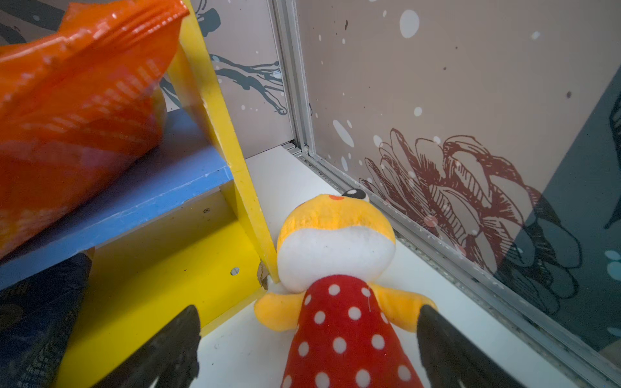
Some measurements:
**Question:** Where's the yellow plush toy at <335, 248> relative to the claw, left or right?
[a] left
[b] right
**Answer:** [b] right

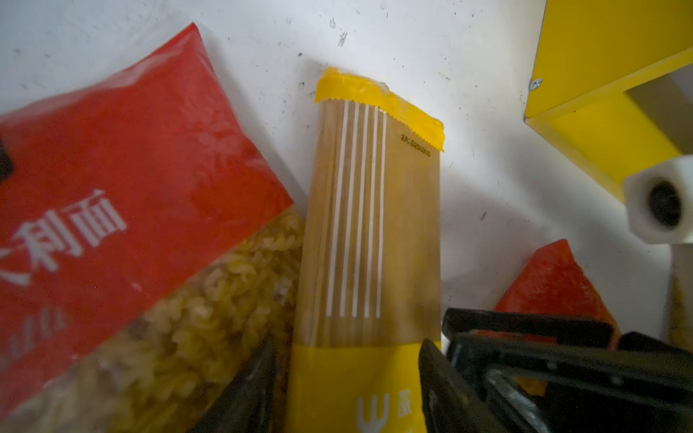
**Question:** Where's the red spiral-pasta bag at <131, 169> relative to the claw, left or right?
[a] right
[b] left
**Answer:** [b] left

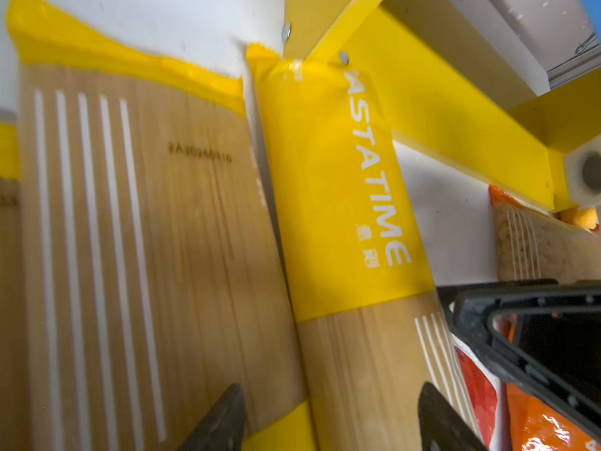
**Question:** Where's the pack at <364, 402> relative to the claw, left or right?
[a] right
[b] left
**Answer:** [a] right

